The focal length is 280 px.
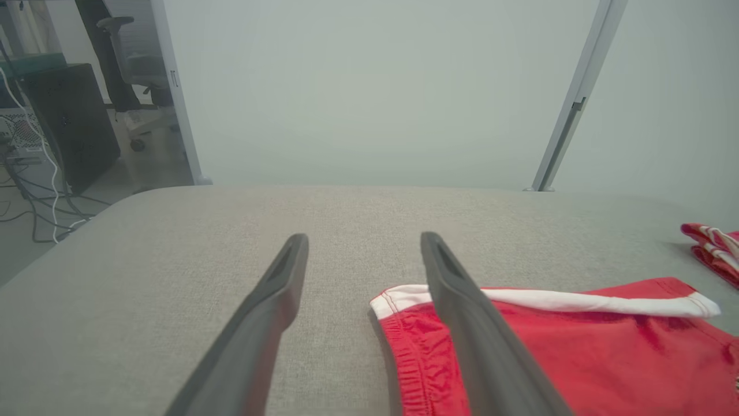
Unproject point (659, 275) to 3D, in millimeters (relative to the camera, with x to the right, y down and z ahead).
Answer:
(338, 66, 314)

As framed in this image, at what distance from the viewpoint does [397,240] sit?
0.341 metres

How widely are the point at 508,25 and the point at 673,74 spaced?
48.9 cm

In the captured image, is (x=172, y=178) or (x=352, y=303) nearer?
(x=352, y=303)

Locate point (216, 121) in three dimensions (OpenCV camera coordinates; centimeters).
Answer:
(-37.9, -24.5, 69.5)

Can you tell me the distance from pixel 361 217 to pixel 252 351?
12.69 inches

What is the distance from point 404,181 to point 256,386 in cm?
77.1

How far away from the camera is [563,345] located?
0.609 feet

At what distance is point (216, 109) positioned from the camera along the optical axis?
68.0 centimetres

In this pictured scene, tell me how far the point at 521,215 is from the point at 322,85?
1.707ft

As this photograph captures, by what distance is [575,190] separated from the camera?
0.866 meters

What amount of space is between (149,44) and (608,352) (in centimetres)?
186.6

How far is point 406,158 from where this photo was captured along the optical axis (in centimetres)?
77.2

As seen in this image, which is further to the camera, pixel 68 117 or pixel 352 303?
pixel 68 117

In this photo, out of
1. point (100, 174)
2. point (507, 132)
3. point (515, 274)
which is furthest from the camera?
point (100, 174)

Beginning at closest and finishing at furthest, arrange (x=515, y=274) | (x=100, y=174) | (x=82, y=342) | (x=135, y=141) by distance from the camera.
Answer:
(x=82, y=342) < (x=515, y=274) < (x=100, y=174) < (x=135, y=141)

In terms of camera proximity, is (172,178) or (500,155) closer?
(500,155)

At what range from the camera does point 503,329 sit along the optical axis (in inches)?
2.60

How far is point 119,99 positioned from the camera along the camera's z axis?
1762 millimetres

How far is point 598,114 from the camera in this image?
741 mm

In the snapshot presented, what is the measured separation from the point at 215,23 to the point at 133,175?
4.241 ft

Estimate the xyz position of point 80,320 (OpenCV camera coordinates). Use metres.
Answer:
(-0.248, 0.087, 0.229)

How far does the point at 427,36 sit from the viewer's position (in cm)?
62.2
